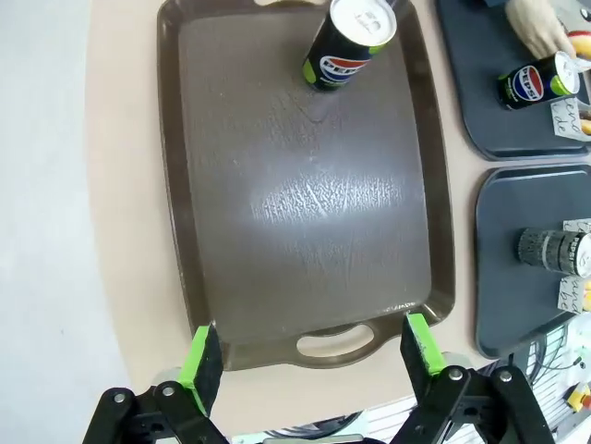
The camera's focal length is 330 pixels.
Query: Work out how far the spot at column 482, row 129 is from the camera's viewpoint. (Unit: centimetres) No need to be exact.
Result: The depth is 37 cm.
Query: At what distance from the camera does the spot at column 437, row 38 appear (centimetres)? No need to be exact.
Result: 35 cm from the camera.
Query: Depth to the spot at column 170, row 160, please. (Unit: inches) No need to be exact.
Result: I'd estimate 11 in.
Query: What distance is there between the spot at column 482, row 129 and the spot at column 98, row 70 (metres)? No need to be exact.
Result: The distance is about 0.46 m.
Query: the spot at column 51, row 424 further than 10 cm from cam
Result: Yes
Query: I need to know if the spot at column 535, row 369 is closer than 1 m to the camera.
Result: Yes
